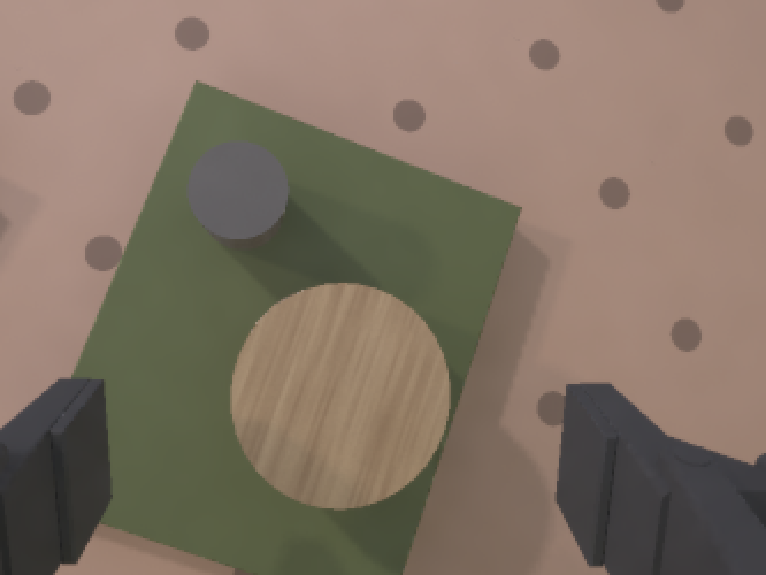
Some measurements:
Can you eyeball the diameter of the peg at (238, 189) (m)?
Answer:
around 0.022 meters
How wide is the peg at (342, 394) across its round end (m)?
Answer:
around 0.048 meters
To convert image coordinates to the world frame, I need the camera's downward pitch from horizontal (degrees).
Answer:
around 80°
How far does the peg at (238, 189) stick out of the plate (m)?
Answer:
around 0.031 meters
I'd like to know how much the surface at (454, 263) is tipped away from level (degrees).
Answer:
around 0°
